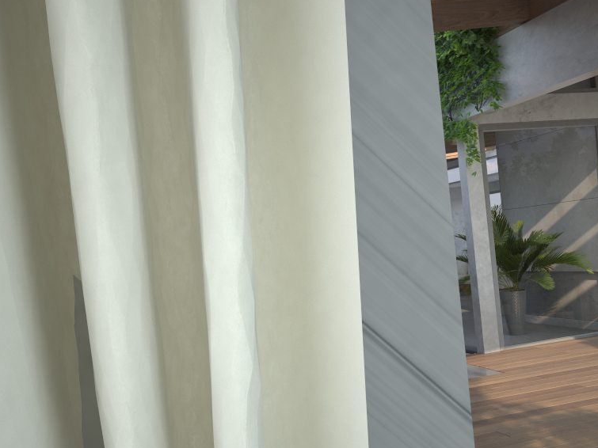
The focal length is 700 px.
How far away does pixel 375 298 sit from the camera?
0.76 m

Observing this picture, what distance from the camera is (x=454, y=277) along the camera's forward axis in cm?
80

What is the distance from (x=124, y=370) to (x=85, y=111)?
7.8 inches

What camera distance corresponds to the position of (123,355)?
1.73 ft

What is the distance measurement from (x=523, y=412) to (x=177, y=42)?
5.39 metres

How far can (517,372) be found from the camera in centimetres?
692

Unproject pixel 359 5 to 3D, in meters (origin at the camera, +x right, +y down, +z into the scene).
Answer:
(0.07, -0.24, 0.78)

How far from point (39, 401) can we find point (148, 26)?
342 millimetres

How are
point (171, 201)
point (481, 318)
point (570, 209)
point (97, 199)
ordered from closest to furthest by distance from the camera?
point (97, 199), point (171, 201), point (481, 318), point (570, 209)

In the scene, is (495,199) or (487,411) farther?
(495,199)

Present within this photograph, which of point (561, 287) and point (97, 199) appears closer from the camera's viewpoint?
point (97, 199)

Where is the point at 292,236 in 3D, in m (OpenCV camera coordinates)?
(-0.01, 0.01, 0.65)

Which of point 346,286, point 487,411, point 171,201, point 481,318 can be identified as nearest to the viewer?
point 346,286

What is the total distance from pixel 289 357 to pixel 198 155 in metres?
0.21

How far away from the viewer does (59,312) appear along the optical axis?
0.65 m

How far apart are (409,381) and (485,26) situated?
672cm

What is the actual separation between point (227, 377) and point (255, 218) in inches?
6.7

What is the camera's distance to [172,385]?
63 cm

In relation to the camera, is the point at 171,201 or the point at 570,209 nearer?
the point at 171,201

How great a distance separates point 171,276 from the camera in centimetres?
64

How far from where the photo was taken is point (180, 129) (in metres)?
0.64

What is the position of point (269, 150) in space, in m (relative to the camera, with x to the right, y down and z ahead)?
(-0.03, -0.07, 0.66)

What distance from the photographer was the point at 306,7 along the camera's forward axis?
0.63 m
